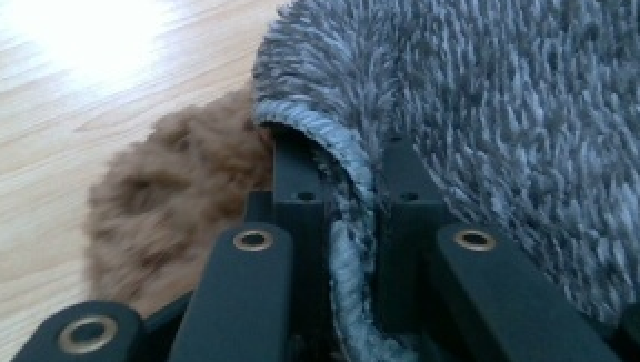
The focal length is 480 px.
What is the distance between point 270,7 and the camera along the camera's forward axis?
32.9 centimetres

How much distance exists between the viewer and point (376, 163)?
0.098m

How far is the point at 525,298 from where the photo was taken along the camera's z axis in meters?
0.064

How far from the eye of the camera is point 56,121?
0.821 feet

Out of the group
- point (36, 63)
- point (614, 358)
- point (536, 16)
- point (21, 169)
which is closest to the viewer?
point (614, 358)

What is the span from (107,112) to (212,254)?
0.708ft

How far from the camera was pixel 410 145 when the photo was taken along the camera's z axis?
110mm

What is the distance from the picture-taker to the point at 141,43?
11.52 inches

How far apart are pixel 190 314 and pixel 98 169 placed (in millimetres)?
201

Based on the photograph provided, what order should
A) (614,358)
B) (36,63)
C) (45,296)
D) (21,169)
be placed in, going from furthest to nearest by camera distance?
1. (36,63)
2. (21,169)
3. (45,296)
4. (614,358)

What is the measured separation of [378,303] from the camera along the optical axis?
0.089 m

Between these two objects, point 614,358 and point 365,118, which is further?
point 365,118

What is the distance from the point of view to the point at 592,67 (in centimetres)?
17.3

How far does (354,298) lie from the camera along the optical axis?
87 mm

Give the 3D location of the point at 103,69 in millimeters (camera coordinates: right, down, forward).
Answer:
(-126, -65, 275)

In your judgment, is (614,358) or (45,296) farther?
(45,296)

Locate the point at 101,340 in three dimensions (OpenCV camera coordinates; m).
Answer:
(-0.028, 0.020, 0.060)

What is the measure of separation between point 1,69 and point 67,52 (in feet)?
0.120

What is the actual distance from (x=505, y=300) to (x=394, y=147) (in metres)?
0.050

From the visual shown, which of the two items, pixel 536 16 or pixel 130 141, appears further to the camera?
pixel 130 141

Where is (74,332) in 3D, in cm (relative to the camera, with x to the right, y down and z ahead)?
(-3.2, 1.9, 6.1)

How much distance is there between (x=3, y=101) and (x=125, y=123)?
2.64 inches

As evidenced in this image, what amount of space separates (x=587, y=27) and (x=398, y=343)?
149 mm
